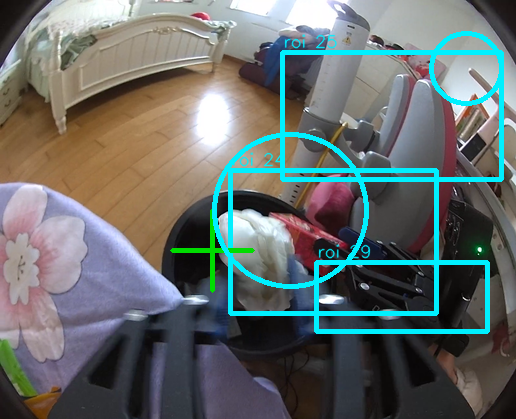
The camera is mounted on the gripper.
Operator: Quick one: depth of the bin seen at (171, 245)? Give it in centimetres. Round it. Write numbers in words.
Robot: twenty-four centimetres
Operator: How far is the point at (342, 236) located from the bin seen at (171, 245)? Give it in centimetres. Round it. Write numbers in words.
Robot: twenty-one centimetres
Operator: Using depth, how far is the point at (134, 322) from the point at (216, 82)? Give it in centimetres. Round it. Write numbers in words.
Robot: two hundred eighteen centimetres
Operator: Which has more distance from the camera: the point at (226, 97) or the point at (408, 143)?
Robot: the point at (226, 97)
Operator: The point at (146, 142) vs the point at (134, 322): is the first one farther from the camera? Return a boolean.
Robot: true
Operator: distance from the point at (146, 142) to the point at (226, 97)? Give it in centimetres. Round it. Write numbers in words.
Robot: ninety-three centimetres
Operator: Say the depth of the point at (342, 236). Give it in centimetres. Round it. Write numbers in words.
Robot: twenty centimetres
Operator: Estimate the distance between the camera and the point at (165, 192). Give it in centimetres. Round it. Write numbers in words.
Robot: seventy-nine centimetres
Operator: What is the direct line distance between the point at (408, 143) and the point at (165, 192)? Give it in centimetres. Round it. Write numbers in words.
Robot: eighty-five centimetres
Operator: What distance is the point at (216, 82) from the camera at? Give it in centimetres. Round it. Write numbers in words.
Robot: one hundred sixty-nine centimetres
